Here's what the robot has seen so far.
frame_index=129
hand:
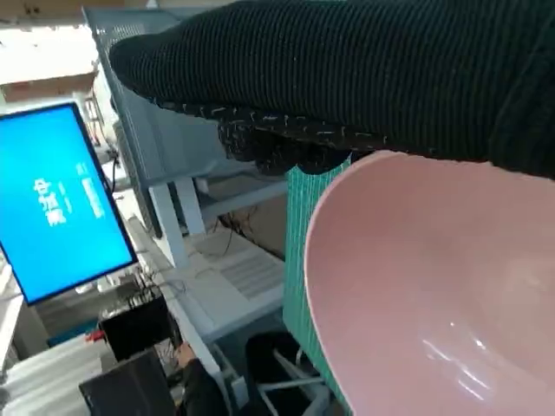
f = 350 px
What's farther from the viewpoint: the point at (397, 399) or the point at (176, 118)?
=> point at (176, 118)
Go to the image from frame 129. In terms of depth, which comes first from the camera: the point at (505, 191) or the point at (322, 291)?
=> point at (505, 191)
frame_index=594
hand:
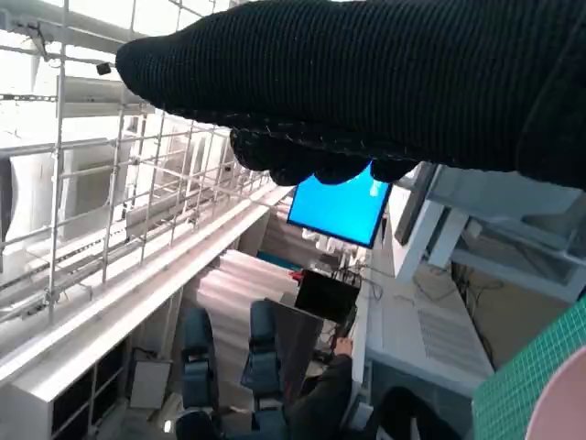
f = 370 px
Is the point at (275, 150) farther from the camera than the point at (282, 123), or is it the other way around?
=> point at (275, 150)
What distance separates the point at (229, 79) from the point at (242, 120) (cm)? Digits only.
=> 0.8
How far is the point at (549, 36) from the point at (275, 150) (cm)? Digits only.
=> 6.2
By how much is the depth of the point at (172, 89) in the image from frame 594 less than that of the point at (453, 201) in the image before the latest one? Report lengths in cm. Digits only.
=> 8.6
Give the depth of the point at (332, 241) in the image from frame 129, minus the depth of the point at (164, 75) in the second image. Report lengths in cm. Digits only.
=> 11.2
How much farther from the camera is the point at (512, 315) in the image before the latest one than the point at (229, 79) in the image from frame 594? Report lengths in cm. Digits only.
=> 10.7
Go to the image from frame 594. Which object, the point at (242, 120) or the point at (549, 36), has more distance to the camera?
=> point at (242, 120)
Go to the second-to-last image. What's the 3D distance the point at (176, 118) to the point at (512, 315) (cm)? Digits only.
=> 81.1
